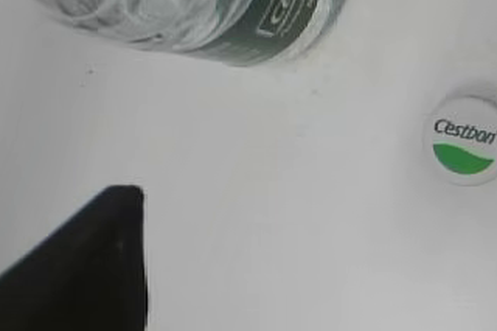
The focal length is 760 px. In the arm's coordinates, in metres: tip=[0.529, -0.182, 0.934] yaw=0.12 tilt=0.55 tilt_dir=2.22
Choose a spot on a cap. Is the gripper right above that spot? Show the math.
Cap: at (471, 142)
Where the gripper would land: (461, 172)
Offset right in the image ≈ 0.004 m
Offset up in the image ≈ 0.011 m
Image right, in the arm's axes = (cos(yaw), sin(yaw)) = (cos(0.12), sin(0.12)) = (0.993, 0.120)
Image up, in the arm's axes = (-sin(yaw), cos(yaw)) = (-0.120, 0.993)
Move = offset right × image right + offset up × image up = 0.004 × (0.993, 0.120) + 0.011 × (-0.120, 0.993) = (0.003, 0.011) m
New position = tip + move = (0.529, -0.182) + (0.003, 0.011) = (0.532, -0.171) m
Distance to move = √(0.003² + 0.011²) = 0.011 m
Lined up (within 0.02 m)? 0.011 < 0.02, so yes
